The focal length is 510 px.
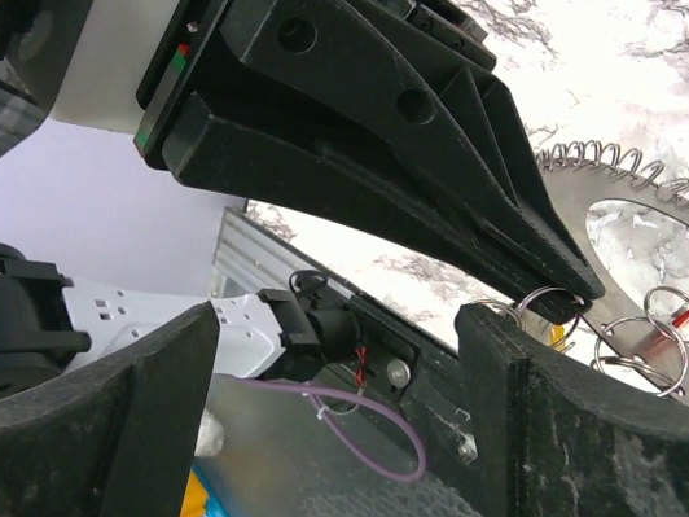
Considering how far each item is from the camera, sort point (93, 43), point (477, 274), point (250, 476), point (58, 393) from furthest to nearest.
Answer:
1. point (250, 476)
2. point (477, 274)
3. point (93, 43)
4. point (58, 393)

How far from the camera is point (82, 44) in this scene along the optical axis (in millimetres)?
107

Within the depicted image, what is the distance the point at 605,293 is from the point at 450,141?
0.068 m

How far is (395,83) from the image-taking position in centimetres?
11.4

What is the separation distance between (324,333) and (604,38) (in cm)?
37.0

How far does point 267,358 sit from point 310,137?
1.180 ft

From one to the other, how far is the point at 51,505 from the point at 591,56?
45.6 cm

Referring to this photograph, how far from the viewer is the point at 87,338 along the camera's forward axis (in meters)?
0.310

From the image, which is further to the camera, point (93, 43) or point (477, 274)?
point (477, 274)

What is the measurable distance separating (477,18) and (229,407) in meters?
0.621

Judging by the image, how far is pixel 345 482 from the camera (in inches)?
24.08

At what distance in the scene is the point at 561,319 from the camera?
0.147m

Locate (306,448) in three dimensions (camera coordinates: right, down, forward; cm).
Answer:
(-4.9, 24.4, 65.9)

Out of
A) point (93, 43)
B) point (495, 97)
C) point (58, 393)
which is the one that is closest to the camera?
point (58, 393)

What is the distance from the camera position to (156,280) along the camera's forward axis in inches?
29.29

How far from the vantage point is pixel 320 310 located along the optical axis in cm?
56.4

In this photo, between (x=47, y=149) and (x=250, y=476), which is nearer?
(x=47, y=149)

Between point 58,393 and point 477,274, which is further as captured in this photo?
point 477,274

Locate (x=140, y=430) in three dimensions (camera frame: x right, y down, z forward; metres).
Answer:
(-0.039, 0.033, 0.098)

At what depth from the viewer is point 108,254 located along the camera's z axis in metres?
0.677

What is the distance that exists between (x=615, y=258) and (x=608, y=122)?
0.356 ft

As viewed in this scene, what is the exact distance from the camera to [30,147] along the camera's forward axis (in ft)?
1.849

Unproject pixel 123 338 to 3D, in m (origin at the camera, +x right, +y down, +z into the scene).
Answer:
(-0.144, 0.052, 0.336)
